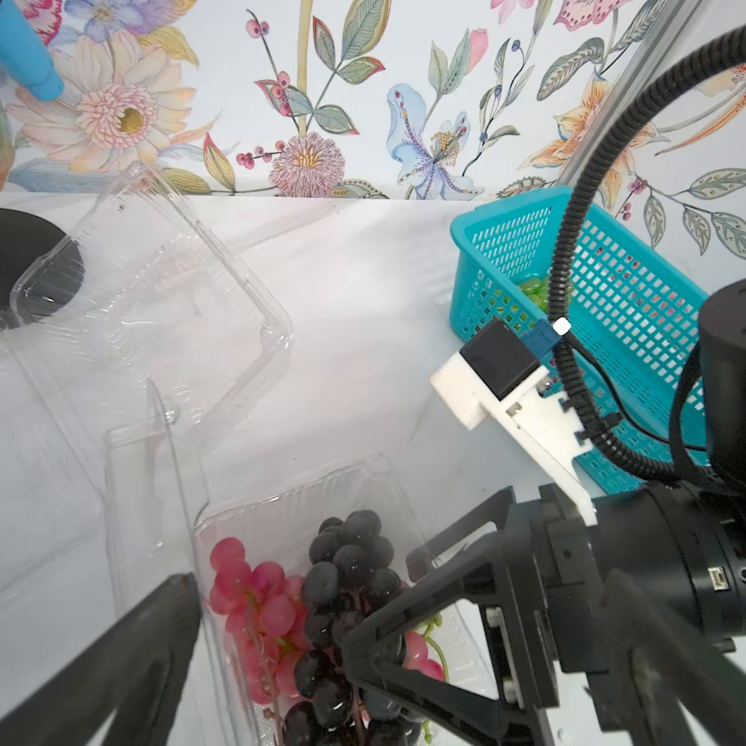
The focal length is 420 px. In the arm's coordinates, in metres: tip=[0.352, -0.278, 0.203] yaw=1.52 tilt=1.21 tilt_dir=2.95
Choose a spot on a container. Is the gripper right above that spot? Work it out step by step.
Container: pixel (293, 514)
Spot straight below the gripper: (287, 692)
Error right in the picture ~ -0.012 m
Error up in the picture ~ 0.092 m
Picture right, in the arm's axes = (cos(yaw), sin(yaw)) = (cos(1.52), sin(1.52)) = (0.051, 0.999)
Picture up, in the arm's axes = (-sin(yaw), cos(yaw)) = (-0.999, 0.051)
Move = error right * picture right + error up * picture up = -0.012 * (0.051, 0.999) + 0.092 * (-0.999, 0.051) = (-0.093, -0.007) m
New position = tip + move = (0.352, -0.278) + (-0.093, -0.007) = (0.259, -0.285) m
Length of the move = sqrt((-0.093)**2 + (-0.007)**2) = 0.093 m
Lined up (within 0.02 m)? 0.093 >= 0.02, so no
